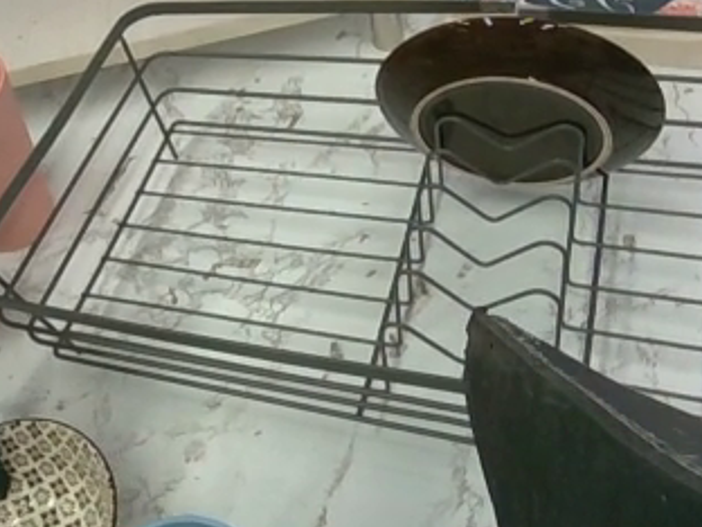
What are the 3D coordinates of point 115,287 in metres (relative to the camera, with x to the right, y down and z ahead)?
(-0.159, 0.016, 0.579)

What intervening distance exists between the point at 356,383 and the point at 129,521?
0.148 metres

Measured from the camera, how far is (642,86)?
473 millimetres

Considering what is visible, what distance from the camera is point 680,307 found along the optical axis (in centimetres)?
52.5

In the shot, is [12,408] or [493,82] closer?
[493,82]

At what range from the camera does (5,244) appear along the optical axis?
1.969 feet

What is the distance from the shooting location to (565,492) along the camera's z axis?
0.372ft

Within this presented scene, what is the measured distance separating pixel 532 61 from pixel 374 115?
206 mm

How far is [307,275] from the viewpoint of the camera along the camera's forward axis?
0.568 meters

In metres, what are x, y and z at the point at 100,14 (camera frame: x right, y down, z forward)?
(-0.199, -0.198, 0.671)

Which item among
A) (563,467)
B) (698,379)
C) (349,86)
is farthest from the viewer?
(349,86)

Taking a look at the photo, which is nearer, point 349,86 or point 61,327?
point 61,327

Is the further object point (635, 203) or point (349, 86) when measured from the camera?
point (349, 86)

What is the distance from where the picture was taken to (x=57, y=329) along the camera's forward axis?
51.6cm

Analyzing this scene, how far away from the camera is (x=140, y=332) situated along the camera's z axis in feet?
1.536

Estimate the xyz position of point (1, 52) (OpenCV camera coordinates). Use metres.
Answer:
(-0.275, -0.166, 0.655)

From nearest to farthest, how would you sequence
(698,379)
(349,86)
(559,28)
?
(559,28) → (698,379) → (349,86)

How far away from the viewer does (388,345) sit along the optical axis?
525 millimetres

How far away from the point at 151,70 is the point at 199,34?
92 millimetres

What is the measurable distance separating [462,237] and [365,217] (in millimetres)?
64

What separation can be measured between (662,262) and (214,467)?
286 millimetres

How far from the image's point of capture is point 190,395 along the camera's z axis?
0.522 metres

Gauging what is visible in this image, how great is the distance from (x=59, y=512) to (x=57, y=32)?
39.6 centimetres
